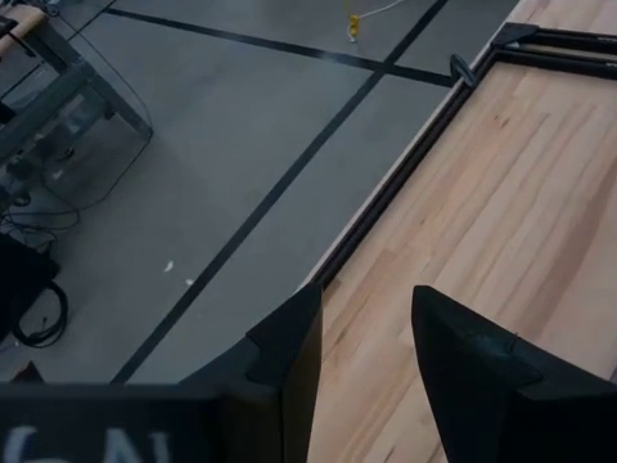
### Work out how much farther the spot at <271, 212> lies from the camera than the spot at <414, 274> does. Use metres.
It's 1.4 m deeper.

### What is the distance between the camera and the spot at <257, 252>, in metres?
Around 1.9 m.

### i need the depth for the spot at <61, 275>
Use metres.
Roughly 2.4 m from the viewpoint.

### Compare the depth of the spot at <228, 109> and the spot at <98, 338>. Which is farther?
The spot at <228, 109> is the farther one.

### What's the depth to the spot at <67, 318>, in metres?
2.2 m, roughly.

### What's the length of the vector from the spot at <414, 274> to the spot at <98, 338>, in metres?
~1.9 m

